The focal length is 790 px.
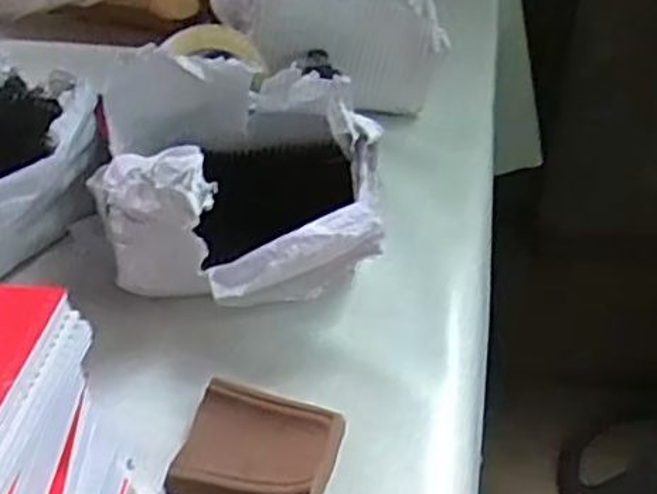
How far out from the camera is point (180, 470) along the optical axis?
452mm

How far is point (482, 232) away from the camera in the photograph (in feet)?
2.213

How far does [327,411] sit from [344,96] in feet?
0.793

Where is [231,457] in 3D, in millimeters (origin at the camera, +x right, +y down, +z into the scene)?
(-57, 124, 459)

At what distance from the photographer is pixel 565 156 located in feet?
4.956

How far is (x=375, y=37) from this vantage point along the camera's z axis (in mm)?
763

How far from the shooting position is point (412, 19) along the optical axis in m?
0.764

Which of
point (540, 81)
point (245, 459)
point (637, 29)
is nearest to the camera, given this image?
point (245, 459)

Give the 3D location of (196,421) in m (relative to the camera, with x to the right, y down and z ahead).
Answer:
(-0.082, 0.107, 0.481)

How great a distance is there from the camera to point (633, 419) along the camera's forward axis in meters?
1.616

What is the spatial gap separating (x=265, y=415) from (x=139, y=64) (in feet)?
0.951

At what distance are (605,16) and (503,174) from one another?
37.5cm

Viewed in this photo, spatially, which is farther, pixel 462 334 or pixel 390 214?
pixel 390 214

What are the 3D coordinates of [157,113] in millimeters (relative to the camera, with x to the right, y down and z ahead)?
(-137, -107, 631)

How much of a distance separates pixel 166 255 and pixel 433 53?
1.167ft

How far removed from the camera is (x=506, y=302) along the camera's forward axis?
1.758 m

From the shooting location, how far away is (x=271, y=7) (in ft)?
2.393

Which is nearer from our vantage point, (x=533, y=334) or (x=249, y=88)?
(x=249, y=88)

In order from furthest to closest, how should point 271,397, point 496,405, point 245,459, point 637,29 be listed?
1. point 496,405
2. point 637,29
3. point 271,397
4. point 245,459

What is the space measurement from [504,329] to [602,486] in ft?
1.436

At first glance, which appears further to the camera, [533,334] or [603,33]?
[533,334]

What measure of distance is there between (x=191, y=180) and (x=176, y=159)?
0.024 metres

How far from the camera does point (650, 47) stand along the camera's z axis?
4.068ft
